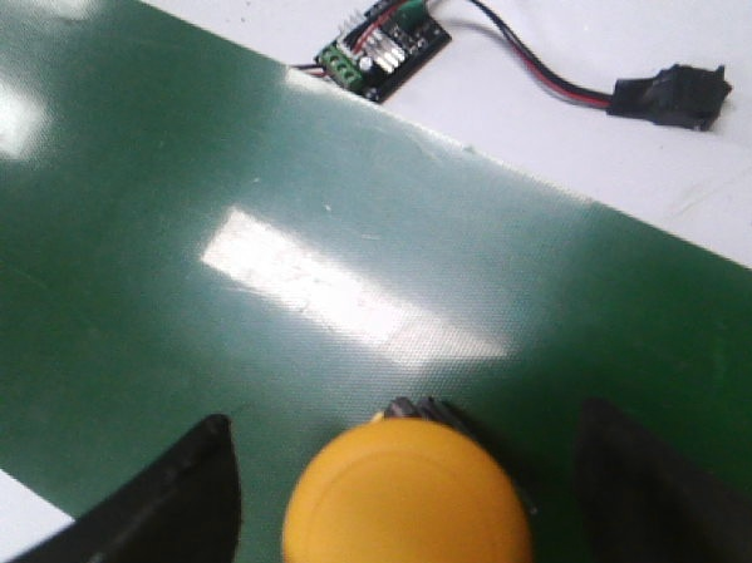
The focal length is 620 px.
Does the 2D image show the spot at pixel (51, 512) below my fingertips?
Yes.
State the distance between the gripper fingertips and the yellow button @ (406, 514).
About 1.4 centimetres straight-line.
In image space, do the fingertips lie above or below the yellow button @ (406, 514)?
In the photo, the fingertips are above the yellow button @ (406, 514).
